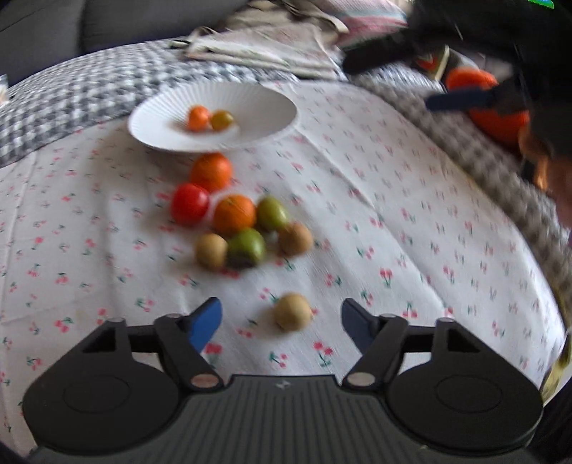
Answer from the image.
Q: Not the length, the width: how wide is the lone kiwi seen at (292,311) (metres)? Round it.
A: 0.03 metres
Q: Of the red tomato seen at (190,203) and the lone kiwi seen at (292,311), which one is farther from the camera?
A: the red tomato
